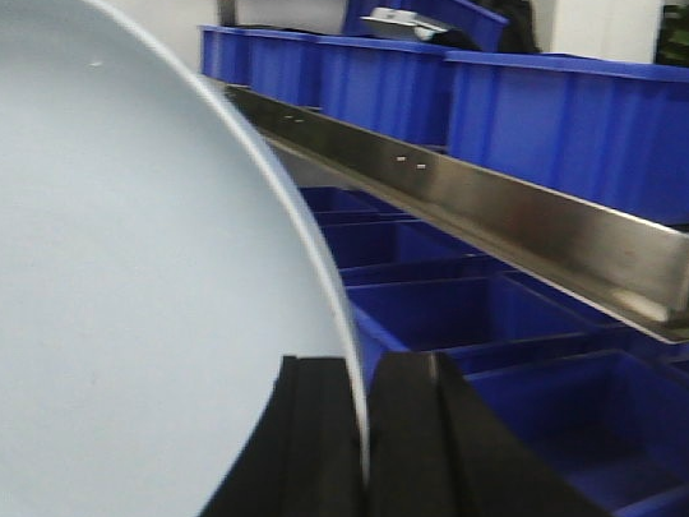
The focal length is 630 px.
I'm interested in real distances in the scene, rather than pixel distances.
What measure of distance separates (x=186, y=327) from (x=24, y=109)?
64mm

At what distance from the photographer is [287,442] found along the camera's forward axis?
0.09m

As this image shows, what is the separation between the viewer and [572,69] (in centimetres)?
73.1

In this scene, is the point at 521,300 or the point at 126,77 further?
the point at 521,300

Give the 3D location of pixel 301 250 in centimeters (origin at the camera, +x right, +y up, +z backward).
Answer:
(-0.9, 0.2, -13.0)

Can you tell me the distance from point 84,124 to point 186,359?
0.06 meters

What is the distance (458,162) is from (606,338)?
930 millimetres

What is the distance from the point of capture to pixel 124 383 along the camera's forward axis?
153 millimetres

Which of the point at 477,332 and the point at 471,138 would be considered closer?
the point at 471,138

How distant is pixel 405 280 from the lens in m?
1.86

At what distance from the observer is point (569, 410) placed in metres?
1.43

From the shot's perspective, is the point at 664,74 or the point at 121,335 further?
the point at 664,74

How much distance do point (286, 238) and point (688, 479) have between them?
1.45 metres

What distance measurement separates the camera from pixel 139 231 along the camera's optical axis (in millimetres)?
147

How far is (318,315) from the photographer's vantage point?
0.13 m

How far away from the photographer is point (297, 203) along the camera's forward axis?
0.12 metres

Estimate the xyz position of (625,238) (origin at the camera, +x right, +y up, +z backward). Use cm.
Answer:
(27.9, 2.1, -62.9)

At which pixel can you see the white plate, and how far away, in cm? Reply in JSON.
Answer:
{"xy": [119, 286], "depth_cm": 15.1}
